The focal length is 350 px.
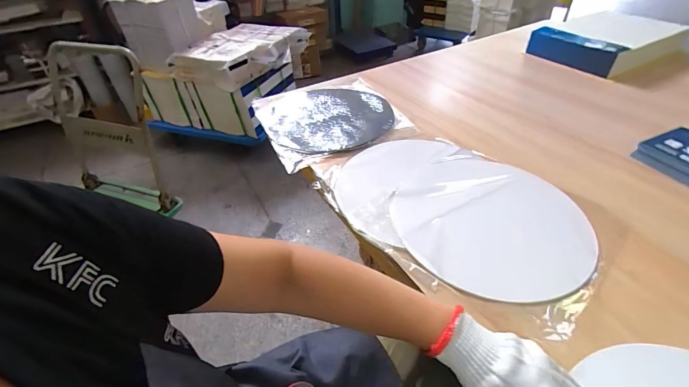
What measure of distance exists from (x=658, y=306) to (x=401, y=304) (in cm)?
34.5

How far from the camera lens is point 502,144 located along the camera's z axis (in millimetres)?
750

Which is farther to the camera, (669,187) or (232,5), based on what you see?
(232,5)

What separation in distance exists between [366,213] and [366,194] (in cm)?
4.9

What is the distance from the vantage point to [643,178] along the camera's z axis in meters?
0.609

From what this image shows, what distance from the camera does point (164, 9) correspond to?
1.747m

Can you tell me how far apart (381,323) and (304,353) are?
0.236m

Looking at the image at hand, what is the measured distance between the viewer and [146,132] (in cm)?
145.4

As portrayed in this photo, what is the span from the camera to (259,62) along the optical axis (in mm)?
1777

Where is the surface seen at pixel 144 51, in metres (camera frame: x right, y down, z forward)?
(-1.055, -0.752, 1.847)

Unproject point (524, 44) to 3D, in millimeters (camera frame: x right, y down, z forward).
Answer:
(575, -477, 1116)

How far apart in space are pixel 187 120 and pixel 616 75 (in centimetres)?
199.1

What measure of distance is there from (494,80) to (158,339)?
0.975m

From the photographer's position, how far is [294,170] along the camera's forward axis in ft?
2.313

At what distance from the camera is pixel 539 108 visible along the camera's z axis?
0.819m

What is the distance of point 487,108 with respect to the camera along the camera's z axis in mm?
853

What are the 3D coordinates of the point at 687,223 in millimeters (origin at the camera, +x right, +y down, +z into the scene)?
(521, 46, 531)

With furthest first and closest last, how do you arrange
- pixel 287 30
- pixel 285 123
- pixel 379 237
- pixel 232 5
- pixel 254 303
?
1. pixel 232 5
2. pixel 287 30
3. pixel 285 123
4. pixel 379 237
5. pixel 254 303

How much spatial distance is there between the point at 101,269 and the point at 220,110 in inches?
72.06

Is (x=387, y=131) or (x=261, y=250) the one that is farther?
(x=387, y=131)

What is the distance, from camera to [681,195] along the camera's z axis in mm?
572

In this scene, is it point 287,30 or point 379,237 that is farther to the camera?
point 287,30

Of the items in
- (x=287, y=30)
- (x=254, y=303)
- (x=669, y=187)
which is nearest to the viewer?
(x=254, y=303)
